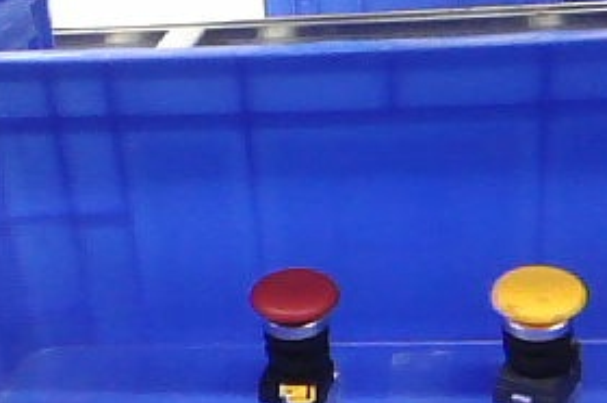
- If this photo were mirrored by mistake, on which side of the yellow button at 538,297 would the red button at 293,297 appear, left or right?
1) left 2) right
- 2
- If the photo is flipped horizontally, on which side of the yellow button at 538,297 would the red button at 293,297 appear: left or right?
1) right 2) left
- 1
